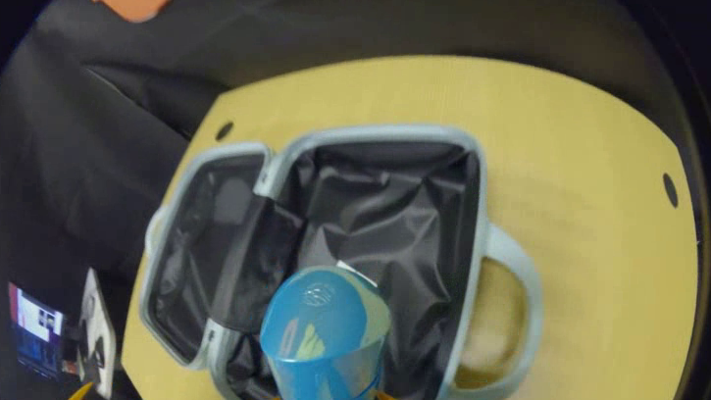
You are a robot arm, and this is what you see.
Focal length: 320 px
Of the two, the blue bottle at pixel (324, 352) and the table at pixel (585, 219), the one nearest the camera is the blue bottle.
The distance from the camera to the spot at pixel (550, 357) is 9.1 inches.
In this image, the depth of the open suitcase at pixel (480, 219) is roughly 9.9 inches.
